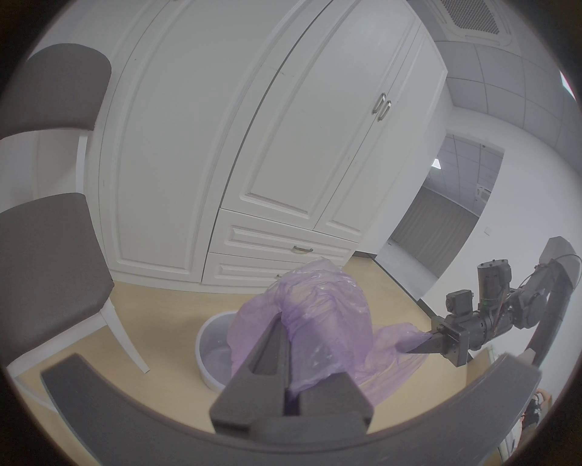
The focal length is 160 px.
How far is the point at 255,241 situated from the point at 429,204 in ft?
23.618

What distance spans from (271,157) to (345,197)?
1.222 feet

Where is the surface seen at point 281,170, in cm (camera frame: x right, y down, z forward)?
(-3.1, -20.3, 48.6)

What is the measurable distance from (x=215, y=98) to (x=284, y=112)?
19.3cm

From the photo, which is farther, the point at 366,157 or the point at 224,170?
the point at 366,157

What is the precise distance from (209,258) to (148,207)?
0.922 feet

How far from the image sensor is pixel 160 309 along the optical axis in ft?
1.564

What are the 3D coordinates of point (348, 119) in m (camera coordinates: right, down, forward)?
(0.205, -0.404, 0.459)

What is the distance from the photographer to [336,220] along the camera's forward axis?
720 mm

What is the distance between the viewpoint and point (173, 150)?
1.068 ft

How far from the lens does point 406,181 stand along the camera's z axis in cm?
170.7

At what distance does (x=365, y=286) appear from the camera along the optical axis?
1.469 metres

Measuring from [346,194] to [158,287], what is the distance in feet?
3.011

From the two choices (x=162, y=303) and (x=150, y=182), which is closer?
(x=150, y=182)

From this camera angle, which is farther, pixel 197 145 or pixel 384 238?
pixel 384 238

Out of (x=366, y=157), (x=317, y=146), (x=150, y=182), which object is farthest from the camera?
(x=366, y=157)

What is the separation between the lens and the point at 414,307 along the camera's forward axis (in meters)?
1.525

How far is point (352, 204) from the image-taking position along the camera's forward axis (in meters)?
0.706

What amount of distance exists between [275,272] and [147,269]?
561 mm

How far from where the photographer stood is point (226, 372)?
1.375 ft

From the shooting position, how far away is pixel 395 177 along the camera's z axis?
2.359 ft

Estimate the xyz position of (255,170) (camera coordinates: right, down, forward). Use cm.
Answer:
(-10.8, -19.4, 45.1)

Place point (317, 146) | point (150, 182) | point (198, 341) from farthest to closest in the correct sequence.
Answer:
point (317, 146), point (150, 182), point (198, 341)
